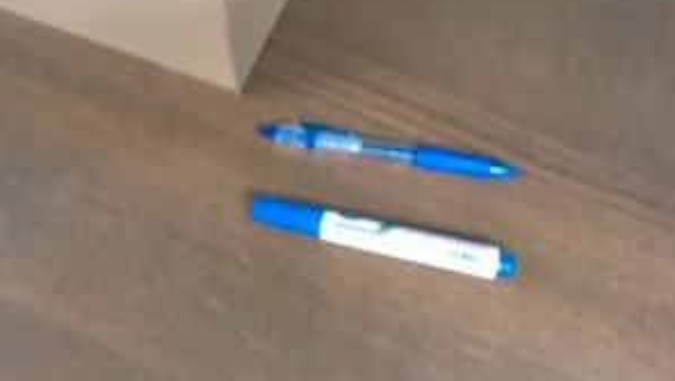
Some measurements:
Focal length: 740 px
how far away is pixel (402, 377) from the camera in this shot Its depth is about 0.373 m.
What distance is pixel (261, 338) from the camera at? I'd estimate 0.377 m.
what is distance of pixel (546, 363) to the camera 0.378 m or so.
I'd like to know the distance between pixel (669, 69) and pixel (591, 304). That's roughly 0.157 m.
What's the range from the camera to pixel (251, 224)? Roughly 0.399 m.
